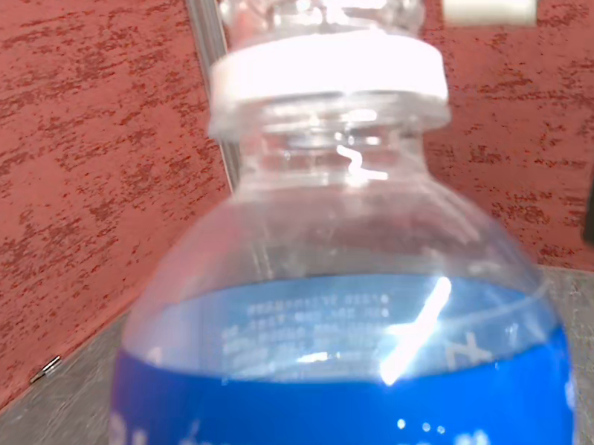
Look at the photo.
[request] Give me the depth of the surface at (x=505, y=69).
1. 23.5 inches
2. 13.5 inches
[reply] 1
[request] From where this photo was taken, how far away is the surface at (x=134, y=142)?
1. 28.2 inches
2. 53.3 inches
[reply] 1
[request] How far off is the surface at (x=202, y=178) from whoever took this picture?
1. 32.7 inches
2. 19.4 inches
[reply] 1
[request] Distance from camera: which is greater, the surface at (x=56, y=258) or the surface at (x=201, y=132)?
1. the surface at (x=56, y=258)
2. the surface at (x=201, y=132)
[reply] 2
